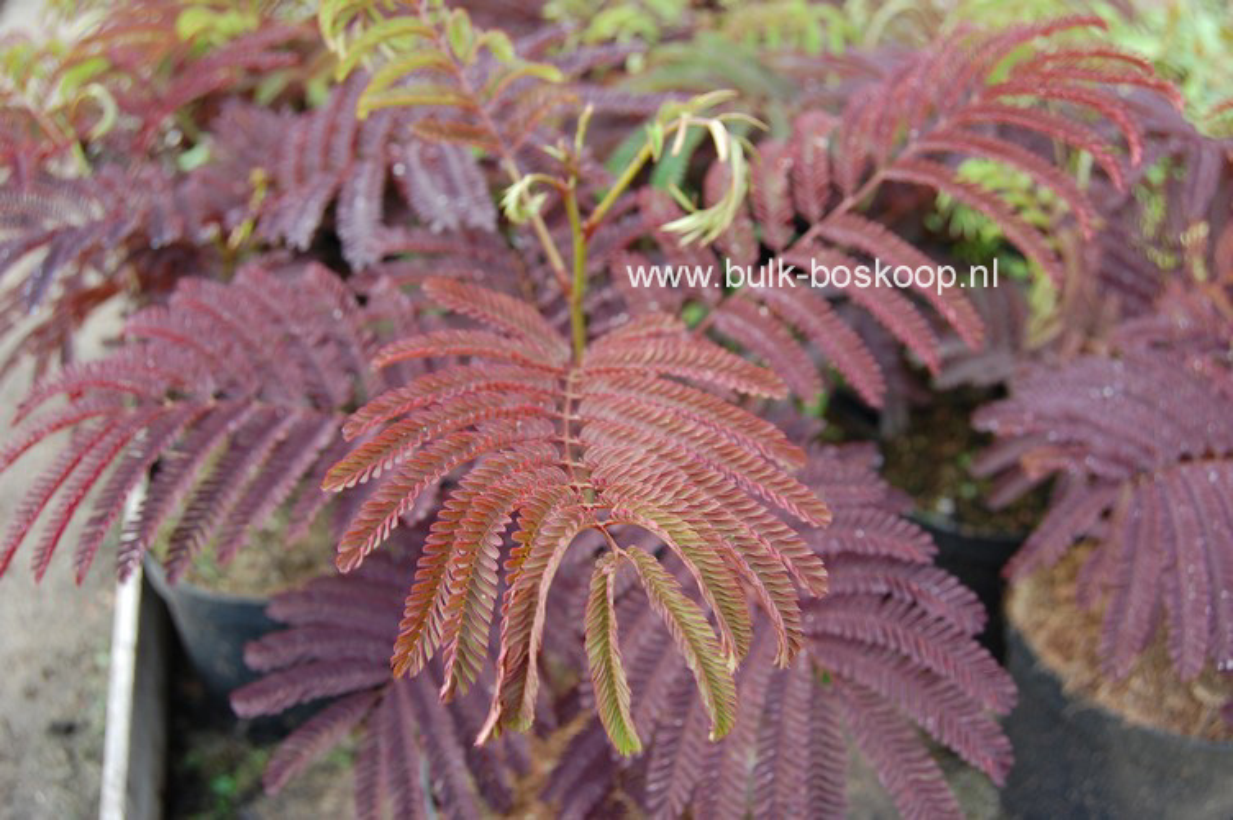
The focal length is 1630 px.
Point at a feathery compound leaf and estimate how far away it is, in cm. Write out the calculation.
Pixel: (576, 486)
Opposite edges: (340, 461), (827, 520)
Apparent span = √((827 - 340)² + (520 - 461)²) = 491 px
True span ≈ 16.5 cm
Distance = focal length · true span / apparent span = 1630 · 16.5 / 491 = 54.8 cm
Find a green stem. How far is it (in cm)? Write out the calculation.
Pixel: (577, 274)
Opposite edges: (571, 179), (579, 363)
Apparent span = √((579 - 571)² + (363 - 179)²) = 184 px
True span ≈ 7.7 cm
Distance = focal length · true span / apparent span = 1630 · 7.7 / 184 = 68.2 cm
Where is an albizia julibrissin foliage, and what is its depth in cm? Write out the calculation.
Pixel: (886, 176)
Opposite edges: (635, 304), (1137, 58)
Apparent span = √((1137 - 635)² + (304 - 58)²) = 559 px
True span ≈ 24.8 cm
Distance = focal length · true span / apparent span = 1630 · 24.8 / 559 = 72.3 cm
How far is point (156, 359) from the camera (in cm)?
67.7
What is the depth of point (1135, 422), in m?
0.735
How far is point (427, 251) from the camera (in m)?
0.780
